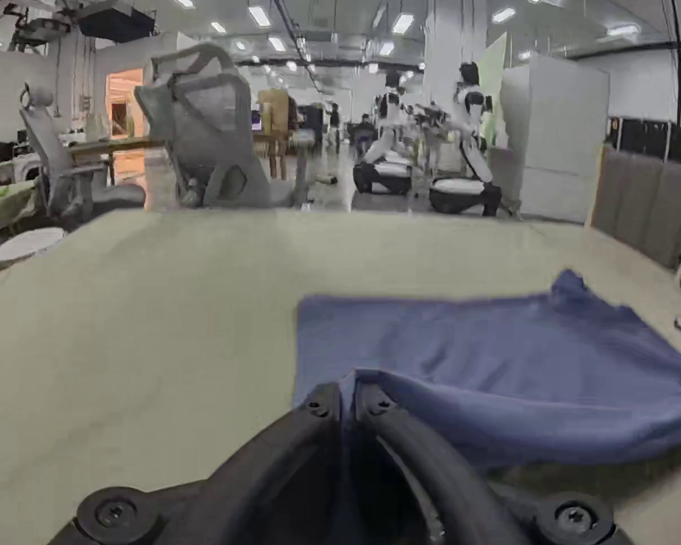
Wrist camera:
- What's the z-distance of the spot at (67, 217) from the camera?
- The spot at (67, 217) sits about 120.8cm away.
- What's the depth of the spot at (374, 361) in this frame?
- Depth: 39.4cm.
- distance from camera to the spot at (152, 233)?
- Its depth is about 81.6cm.
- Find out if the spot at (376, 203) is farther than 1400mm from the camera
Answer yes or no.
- Yes
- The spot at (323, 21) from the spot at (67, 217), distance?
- It comes to 793.8cm.
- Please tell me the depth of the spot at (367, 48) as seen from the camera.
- Around 647.1cm.
